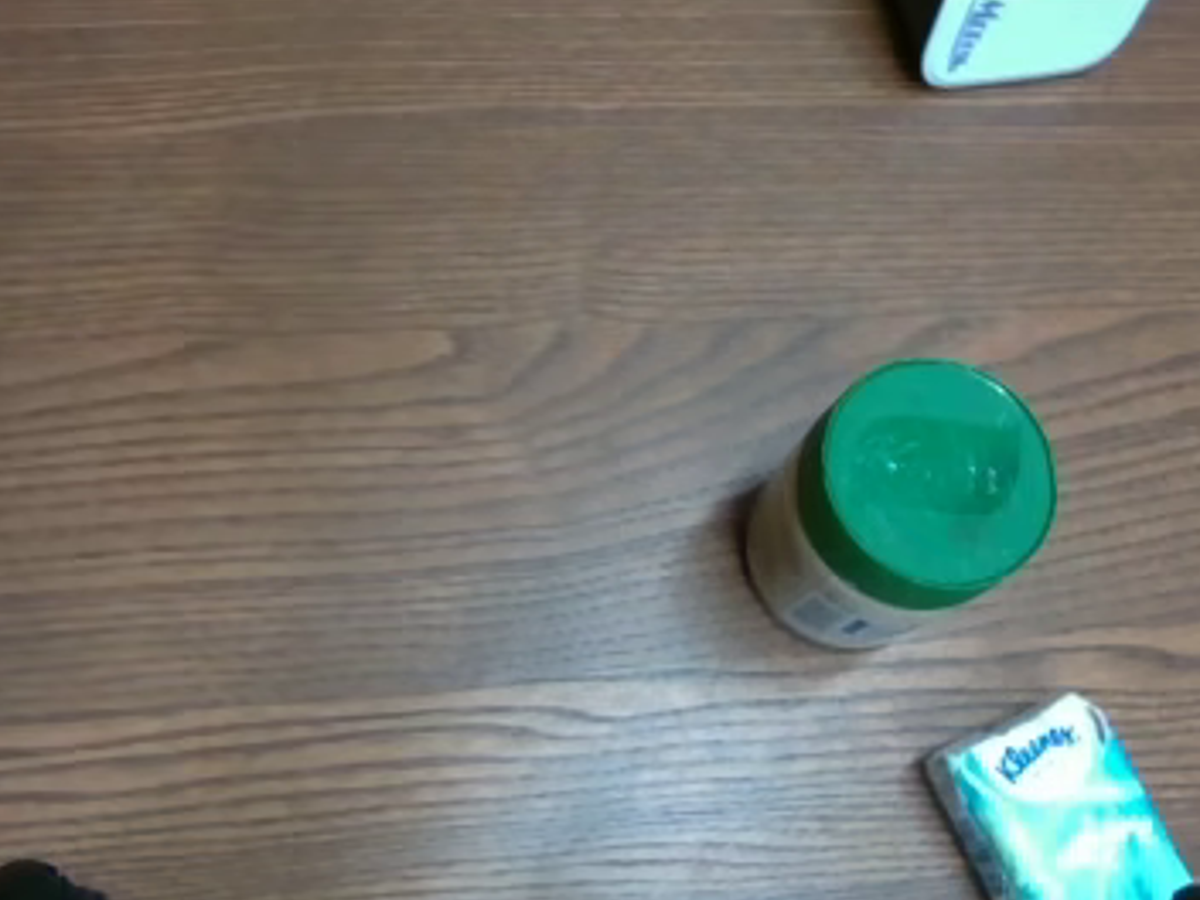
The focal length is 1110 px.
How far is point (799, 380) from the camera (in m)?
0.39
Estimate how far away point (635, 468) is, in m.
0.37
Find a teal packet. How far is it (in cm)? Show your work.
Position in the image: (1078, 864)
Edge pixels: (982, 885), (1145, 800)
Size in the image = sqrt((1145 - 982)^2 + (885 - 800)^2) = 184 px
Actual size: about 5.5 cm
Distance = focal length * actual size / size in the image = 1110 * 5.5 / 184 = 33.2 cm
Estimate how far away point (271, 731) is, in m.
0.33
